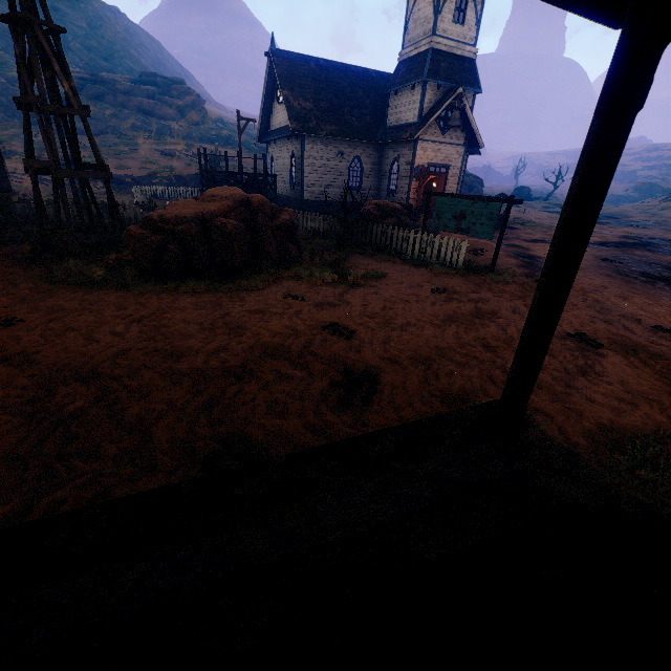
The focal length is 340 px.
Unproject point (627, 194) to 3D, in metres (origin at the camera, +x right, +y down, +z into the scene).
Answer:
(56.52, -27.29, 64.94)

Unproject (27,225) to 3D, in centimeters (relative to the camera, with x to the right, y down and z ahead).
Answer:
(-1189, -423, 1296)

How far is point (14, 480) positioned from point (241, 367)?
8.30 ft

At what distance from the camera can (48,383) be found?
4.19 meters

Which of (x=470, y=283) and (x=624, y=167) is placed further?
(x=624, y=167)

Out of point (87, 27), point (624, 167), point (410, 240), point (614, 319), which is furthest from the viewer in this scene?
point (624, 167)

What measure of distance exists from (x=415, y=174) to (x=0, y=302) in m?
21.4

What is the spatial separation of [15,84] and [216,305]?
187ft

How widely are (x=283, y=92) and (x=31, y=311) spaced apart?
872 inches

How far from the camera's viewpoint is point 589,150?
166 cm

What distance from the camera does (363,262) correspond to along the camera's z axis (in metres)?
11.4

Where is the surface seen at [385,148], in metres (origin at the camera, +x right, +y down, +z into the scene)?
(3.53, -13.25, 23.75)

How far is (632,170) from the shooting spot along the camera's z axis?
73750 millimetres

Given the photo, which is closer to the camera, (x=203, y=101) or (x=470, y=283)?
(x=470, y=283)

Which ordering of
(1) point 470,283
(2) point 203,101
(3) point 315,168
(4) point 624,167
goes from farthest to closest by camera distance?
(4) point 624,167
(2) point 203,101
(3) point 315,168
(1) point 470,283

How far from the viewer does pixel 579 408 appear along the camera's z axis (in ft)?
14.4

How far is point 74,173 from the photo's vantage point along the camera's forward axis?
28.7ft

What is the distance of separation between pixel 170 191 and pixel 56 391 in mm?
28391

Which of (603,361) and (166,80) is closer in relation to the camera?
(603,361)

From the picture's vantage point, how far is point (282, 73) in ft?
73.9

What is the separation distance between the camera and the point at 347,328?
6.19 meters

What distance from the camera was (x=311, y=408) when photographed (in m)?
4.07

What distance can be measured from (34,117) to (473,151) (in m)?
47.4
